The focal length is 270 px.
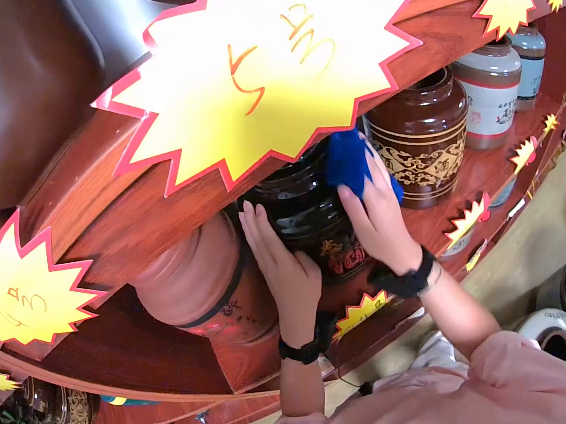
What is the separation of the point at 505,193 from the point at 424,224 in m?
0.664

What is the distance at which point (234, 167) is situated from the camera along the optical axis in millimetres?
128

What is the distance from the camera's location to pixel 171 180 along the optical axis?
0.113 metres

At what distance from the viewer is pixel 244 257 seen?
0.344m

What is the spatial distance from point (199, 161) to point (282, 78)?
0.050m

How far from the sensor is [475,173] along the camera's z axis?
0.482 m

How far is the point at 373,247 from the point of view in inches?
11.10

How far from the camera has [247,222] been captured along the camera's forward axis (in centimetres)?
32.5

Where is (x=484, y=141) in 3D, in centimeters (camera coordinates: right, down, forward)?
(49.0, -17.2, 49.9)

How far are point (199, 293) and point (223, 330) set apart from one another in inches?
3.50

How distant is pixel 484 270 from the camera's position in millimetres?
1168

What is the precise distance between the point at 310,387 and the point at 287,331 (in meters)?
0.104

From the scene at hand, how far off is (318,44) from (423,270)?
27.9 cm

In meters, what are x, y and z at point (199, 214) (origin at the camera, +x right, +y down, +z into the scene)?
(-0.046, 0.002, 0.142)

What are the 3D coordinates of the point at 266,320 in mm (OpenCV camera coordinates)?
(-29, 177, 412)

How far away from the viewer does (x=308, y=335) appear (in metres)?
0.332

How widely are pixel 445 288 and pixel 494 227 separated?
960mm

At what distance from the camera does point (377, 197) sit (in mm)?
269
